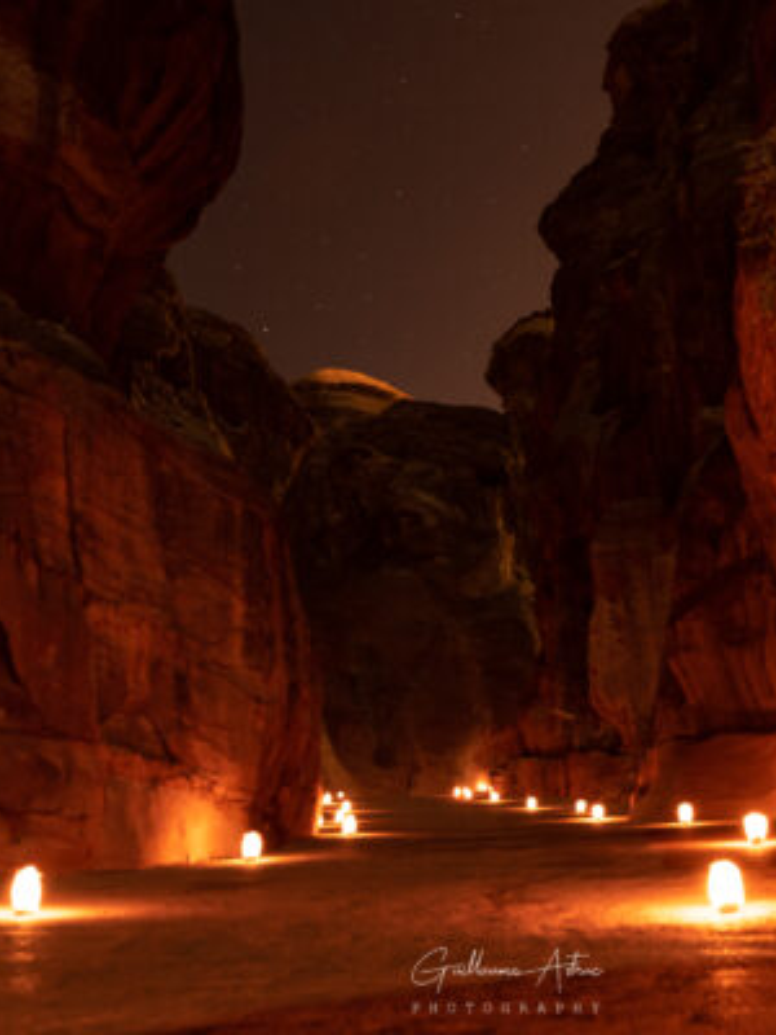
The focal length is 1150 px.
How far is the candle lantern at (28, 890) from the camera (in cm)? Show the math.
Edge pixels: (26, 864), (26, 916)
Actual span ≈ 41.4 cm
Span in the image = 916 − 864 = 52 px
Distance from the camera = focal length × actual span / span in the image = 1150 × 41.4 / 52 = 915.6 cm
